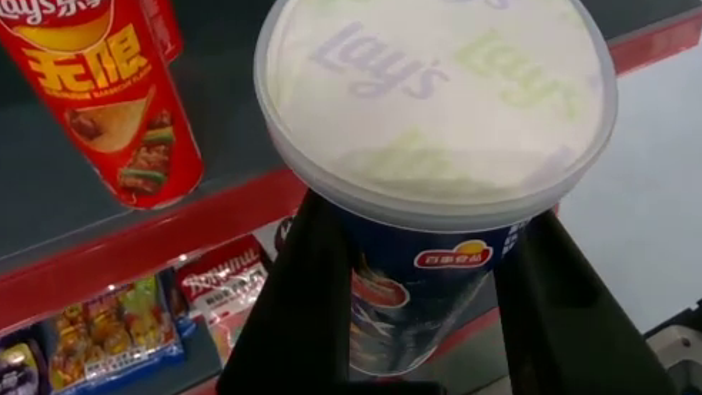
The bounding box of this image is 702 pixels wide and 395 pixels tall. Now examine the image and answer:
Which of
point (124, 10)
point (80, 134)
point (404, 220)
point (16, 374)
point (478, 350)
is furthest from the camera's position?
point (478, 350)

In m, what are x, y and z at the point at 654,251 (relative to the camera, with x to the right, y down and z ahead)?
(0.928, 0.167, 1.357)

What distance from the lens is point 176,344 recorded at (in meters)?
0.659

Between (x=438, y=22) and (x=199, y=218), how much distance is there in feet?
0.938

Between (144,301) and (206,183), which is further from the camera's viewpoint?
(144,301)

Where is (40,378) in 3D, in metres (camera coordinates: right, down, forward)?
(-0.405, 0.238, 0.649)

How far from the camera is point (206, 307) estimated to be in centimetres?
68.0

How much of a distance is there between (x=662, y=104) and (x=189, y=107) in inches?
73.02

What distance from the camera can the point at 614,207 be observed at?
1433 millimetres

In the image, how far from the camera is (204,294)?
0.684 metres

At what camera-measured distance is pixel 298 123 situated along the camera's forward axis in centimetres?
7.2

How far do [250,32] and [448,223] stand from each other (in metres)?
0.411

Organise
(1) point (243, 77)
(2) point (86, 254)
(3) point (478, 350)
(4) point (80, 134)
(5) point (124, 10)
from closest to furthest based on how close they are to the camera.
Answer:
1. (5) point (124, 10)
2. (4) point (80, 134)
3. (2) point (86, 254)
4. (1) point (243, 77)
5. (3) point (478, 350)

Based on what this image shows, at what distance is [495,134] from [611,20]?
49.1 cm

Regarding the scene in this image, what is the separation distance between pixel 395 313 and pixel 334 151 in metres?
0.051

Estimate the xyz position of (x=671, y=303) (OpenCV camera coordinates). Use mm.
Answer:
(922, 304, 1276)

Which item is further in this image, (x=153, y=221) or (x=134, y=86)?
(x=153, y=221)

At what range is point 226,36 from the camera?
428mm

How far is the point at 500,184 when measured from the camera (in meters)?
0.067

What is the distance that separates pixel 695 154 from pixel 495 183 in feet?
6.283

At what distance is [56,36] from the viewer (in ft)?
0.672

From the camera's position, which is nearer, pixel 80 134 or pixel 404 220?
pixel 404 220

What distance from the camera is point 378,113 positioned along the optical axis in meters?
0.072
